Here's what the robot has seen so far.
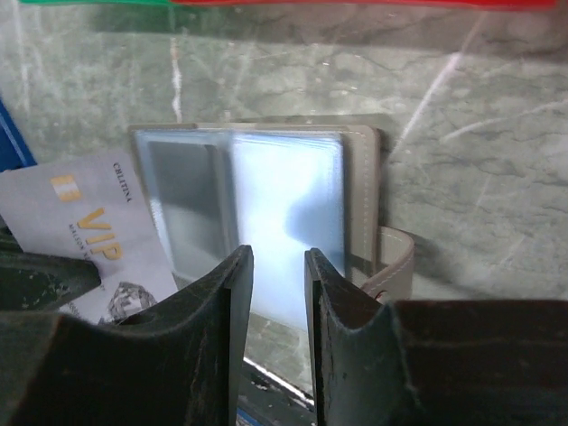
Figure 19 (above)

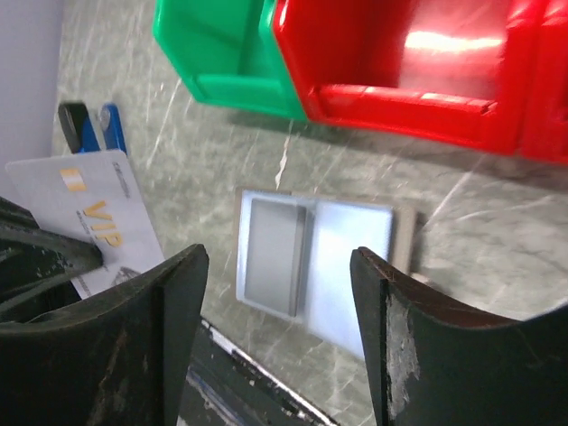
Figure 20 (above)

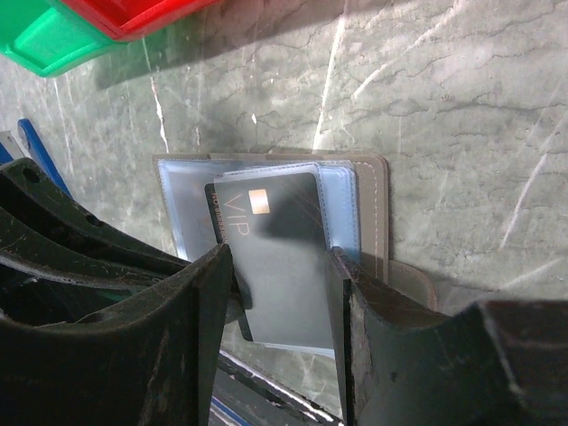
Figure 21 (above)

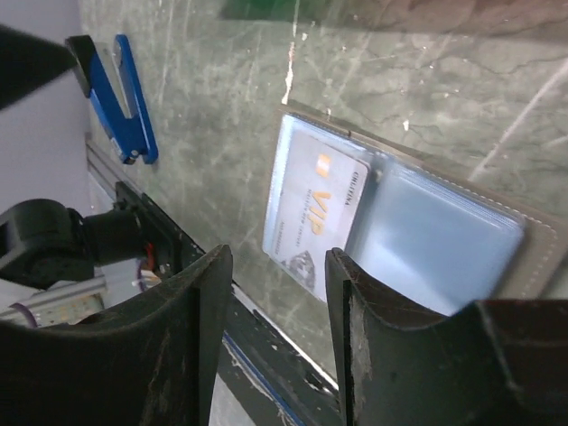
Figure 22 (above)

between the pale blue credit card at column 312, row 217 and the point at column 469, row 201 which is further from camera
the pale blue credit card at column 312, row 217

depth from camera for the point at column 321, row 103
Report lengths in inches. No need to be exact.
about 8in

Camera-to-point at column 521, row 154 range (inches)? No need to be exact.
about 5in

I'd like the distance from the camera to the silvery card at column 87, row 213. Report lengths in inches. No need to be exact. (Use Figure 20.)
about 7in

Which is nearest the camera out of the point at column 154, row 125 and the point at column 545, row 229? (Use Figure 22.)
the point at column 545, row 229

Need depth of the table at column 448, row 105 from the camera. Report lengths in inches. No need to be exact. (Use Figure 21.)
about 4in

